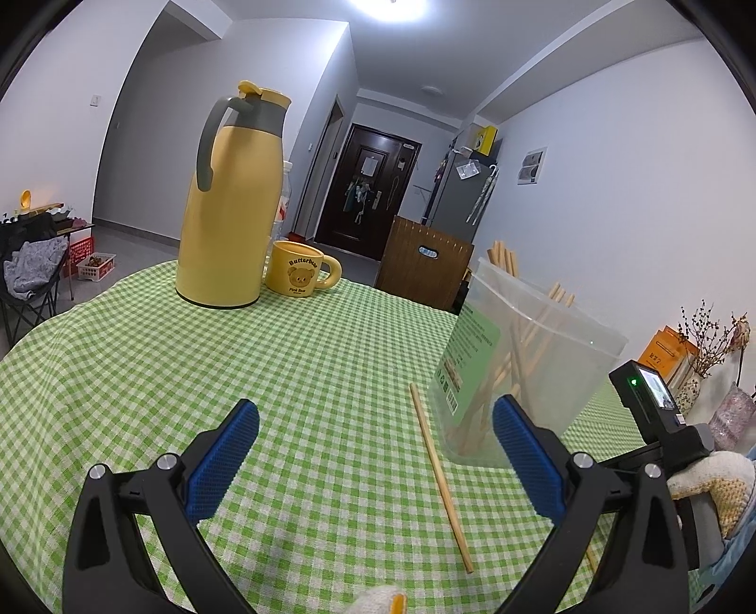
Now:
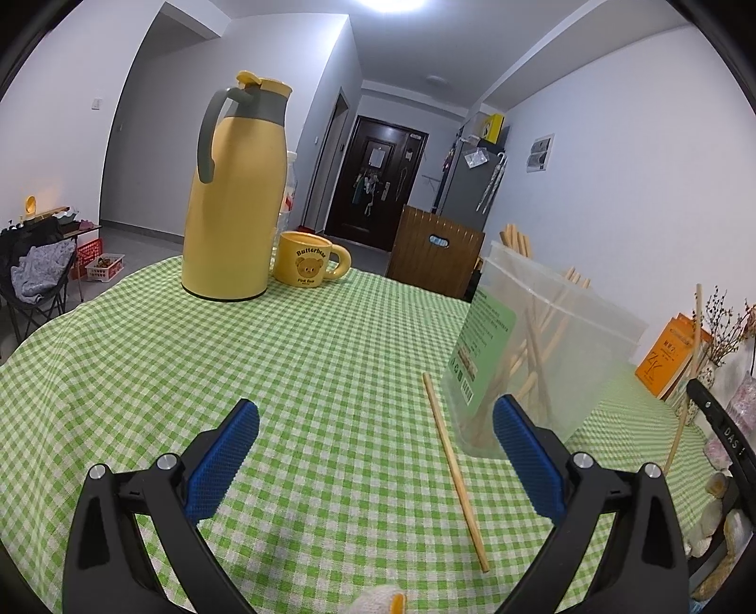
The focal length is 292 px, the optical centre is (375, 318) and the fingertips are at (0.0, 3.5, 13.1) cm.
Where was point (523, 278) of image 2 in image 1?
[507, 296]
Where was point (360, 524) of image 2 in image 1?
[350, 526]
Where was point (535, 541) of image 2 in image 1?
[518, 545]
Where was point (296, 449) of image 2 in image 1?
[288, 454]
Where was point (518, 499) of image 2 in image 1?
[501, 505]
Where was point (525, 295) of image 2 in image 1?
[510, 311]
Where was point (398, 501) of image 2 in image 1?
[386, 505]
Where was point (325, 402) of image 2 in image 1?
[315, 409]
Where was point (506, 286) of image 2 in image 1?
[492, 302]
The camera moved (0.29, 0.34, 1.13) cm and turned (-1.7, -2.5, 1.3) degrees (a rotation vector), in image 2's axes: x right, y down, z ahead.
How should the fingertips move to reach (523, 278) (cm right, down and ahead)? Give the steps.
In image 1: (507, 296)
Lens distortion: too large to triangulate
Estimated depth ≈ 20.2 cm
Right of the camera ≈ 11.4 cm
Down from the camera ≈ -3.1 cm
Offset = (right, down, depth) − fingertips = (11.4, -3.1, 20.2) − (0.0, 3.5, 13.1) = (11.4, -6.6, 7.1) cm
Would closing now pinch that exact spot? no
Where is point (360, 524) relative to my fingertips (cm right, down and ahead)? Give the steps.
In image 1: (350, 526)
Lens distortion: too large to triangulate
Estimated depth ≈ 15.8 cm
Right of the camera ≈ -1.0 cm
Down from the camera ≈ 13.7 cm
Offset = (right, down, depth) − fingertips = (-1.0, 13.7, 15.8) − (0.0, 3.5, 13.1) = (-1.0, 10.2, 2.7) cm
Would closing now pinch that exact spot? no
